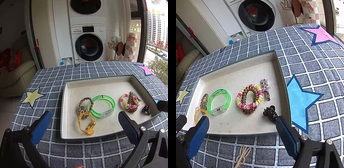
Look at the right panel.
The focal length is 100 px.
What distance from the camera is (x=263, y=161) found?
14.1cm

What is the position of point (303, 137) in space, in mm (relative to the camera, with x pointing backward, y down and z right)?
(-73, 45, 40)

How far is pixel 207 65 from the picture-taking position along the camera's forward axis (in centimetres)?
43.7

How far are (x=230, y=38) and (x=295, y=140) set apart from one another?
161.3cm

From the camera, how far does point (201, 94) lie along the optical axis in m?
0.31

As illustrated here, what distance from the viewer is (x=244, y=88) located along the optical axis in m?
0.26

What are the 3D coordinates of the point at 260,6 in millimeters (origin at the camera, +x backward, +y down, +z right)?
(-904, -900, 61)

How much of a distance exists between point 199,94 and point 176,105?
0.621ft

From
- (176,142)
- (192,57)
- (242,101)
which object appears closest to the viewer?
(176,142)

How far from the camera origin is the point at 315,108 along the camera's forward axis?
0.17 meters

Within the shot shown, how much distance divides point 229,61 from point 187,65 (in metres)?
0.97

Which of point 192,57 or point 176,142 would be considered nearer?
point 176,142

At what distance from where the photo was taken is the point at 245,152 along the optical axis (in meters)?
0.16

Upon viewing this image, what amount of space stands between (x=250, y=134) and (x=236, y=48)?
0.38 metres

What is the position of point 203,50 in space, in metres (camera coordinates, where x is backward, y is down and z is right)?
(-1.182, -0.486, -0.776)

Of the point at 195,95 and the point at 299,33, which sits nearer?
the point at 195,95

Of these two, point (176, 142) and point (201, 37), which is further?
point (201, 37)

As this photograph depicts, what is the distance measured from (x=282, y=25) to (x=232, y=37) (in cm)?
77.4

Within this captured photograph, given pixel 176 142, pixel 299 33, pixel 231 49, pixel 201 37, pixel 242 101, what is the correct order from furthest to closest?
pixel 201 37 > pixel 231 49 > pixel 299 33 > pixel 242 101 > pixel 176 142

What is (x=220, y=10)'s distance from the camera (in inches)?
39.99

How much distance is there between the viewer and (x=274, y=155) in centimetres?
14.3

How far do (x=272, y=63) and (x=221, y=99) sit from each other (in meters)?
0.18

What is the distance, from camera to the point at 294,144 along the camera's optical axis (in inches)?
2.64
